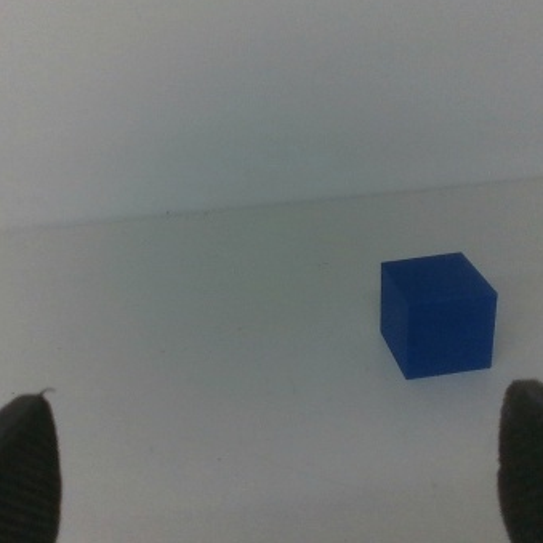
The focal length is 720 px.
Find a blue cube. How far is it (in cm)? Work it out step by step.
Pixel: (438, 313)
Edges: (431, 256), (446, 372)
Apparent size = √((446 - 431)² + (372 - 256)²) = 117 px
True size ≈ 6.7 cm
Depth = focal length × true size / apparent size = 720 × 6.7 / 117 = 41.2 cm
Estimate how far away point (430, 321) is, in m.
0.39
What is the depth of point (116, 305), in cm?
50.8
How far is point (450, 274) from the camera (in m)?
0.41
